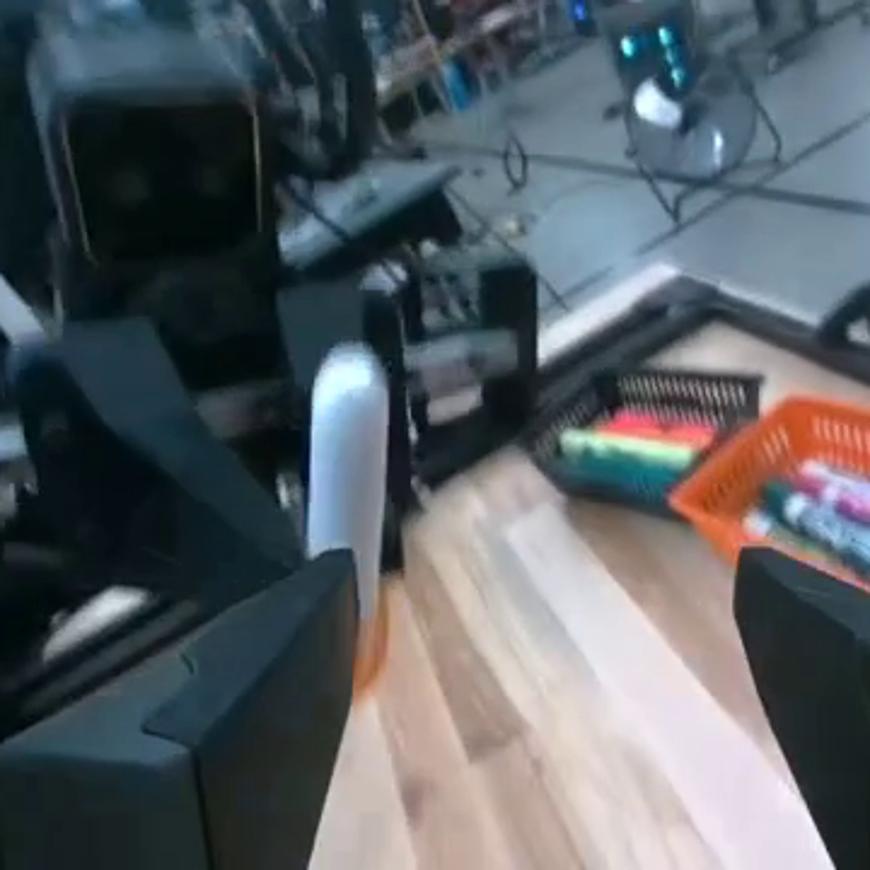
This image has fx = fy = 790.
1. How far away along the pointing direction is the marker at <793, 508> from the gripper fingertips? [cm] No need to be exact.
30 centimetres
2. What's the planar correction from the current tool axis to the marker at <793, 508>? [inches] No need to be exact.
right 7 inches / down 5 inches
